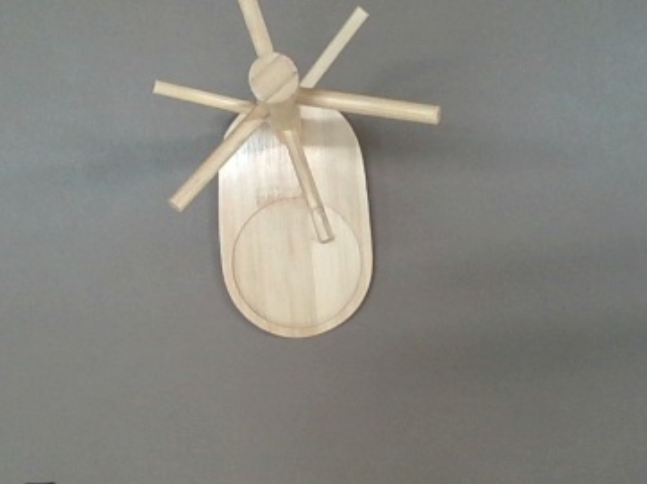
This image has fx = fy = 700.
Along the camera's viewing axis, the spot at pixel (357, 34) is 63.1 centimeters out.
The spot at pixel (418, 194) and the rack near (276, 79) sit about 31.8 centimeters from each other.
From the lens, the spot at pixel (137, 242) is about 63.7 centimeters away.
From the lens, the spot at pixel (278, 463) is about 65.6 centimeters away.
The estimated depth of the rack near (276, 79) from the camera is 34.6 centimeters.
